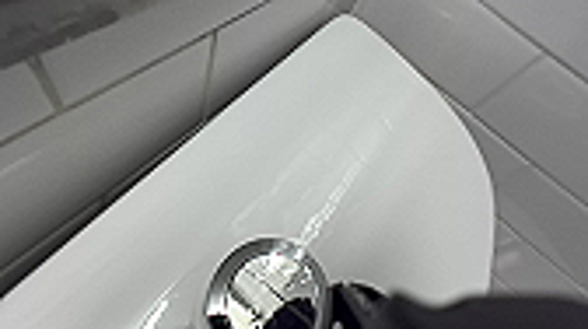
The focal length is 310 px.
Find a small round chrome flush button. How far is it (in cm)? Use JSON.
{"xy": [267, 288], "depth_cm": 14.2}
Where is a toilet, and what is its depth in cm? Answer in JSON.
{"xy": [334, 166], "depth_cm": 18.7}
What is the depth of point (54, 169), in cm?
13.0
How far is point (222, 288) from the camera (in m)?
0.14
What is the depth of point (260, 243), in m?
0.15
